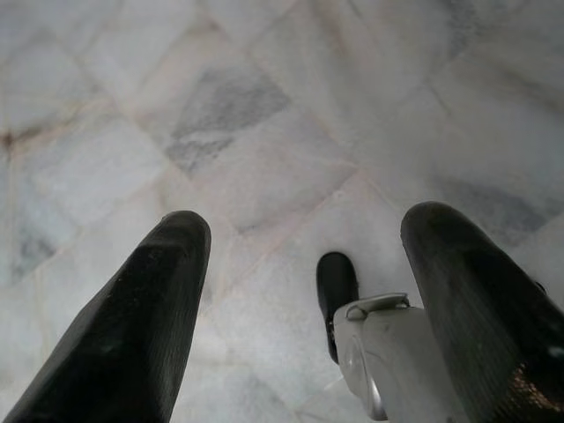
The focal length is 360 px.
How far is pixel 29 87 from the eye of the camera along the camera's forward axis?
0.774m

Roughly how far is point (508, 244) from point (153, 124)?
0.694m

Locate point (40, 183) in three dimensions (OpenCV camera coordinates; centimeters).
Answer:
(-50.1, -5.8, 72.9)

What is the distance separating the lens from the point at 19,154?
2.438ft

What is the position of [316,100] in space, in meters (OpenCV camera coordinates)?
(0.059, -0.209, 0.668)

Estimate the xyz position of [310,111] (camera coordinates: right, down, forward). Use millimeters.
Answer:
(47, -187, 668)

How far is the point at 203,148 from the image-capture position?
27.11 inches

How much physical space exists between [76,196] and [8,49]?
1.326ft

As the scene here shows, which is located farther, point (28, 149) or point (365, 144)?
point (28, 149)

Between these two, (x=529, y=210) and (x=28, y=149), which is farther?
(x=28, y=149)

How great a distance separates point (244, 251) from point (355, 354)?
0.372 meters

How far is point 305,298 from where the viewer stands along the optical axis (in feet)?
2.131

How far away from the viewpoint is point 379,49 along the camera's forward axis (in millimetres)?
661

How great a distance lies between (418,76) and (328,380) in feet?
1.879

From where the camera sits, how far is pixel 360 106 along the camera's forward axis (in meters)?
0.657

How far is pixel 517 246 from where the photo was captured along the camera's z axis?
0.622m

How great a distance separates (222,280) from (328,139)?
0.327 m

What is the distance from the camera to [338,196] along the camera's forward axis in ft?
2.142

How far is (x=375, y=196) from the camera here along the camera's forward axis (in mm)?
646

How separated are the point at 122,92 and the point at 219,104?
21.0 cm

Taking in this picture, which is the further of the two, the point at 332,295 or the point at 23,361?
the point at 23,361
